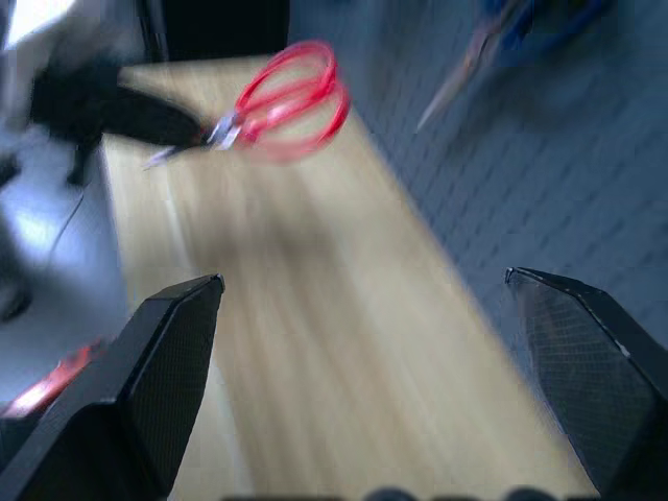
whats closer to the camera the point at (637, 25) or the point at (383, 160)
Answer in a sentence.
Of the point at (637, 25) and the point at (383, 160), the one in front from the camera's view is the point at (637, 25).
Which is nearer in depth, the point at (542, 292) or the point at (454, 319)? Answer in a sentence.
Between the point at (542, 292) and the point at (454, 319), the one closer to the camera is the point at (542, 292).
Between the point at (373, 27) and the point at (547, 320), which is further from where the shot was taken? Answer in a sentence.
Of the point at (547, 320) and the point at (373, 27), the camera is farther from the point at (373, 27).
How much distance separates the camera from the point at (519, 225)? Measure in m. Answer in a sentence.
From where the picture was taken, the point at (519, 225) is about 0.306 m away.
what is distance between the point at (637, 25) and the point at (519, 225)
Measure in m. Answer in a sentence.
The distance from the point at (637, 25) to the point at (519, 225) is 0.140 m.
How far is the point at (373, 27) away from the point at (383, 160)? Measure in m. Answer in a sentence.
The real-world distance between the point at (373, 27) and the point at (383, 160) is approximately 0.137 m.
